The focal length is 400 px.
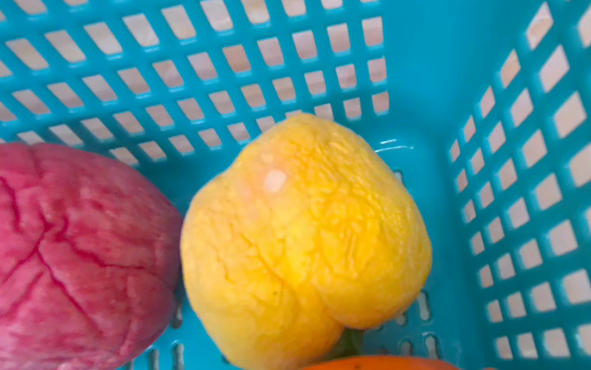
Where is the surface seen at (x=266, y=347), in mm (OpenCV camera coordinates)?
(-7, 38, 100)

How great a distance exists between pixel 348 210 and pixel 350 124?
0.222ft

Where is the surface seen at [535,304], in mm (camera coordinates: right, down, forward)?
(63, 29, 93)

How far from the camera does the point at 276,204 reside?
0.099 m

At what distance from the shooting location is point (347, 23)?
12.5 cm

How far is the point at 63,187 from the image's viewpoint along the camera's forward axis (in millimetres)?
119

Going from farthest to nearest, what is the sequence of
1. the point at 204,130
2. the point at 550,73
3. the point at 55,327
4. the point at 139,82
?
the point at 204,130
the point at 139,82
the point at 55,327
the point at 550,73

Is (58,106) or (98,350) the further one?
(58,106)

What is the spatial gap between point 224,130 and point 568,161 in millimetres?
117

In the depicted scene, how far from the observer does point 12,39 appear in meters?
0.133

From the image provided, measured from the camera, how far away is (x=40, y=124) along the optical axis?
0.511 ft

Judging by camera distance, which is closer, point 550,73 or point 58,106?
point 550,73

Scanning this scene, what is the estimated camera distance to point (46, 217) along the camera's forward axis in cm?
11.6

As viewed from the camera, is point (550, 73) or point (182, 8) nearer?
point (550, 73)

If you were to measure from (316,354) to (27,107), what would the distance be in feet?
0.385

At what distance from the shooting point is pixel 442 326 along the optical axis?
13.1cm

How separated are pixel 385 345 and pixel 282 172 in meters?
0.073

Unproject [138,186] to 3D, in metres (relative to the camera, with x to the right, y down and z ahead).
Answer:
(-0.045, 0.001, 0.135)

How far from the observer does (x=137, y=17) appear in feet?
0.425

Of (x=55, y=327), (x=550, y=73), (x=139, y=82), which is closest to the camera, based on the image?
(x=550, y=73)

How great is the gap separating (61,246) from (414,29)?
11.2 cm

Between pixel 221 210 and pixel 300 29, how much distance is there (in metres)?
0.057

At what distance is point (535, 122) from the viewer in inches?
3.52
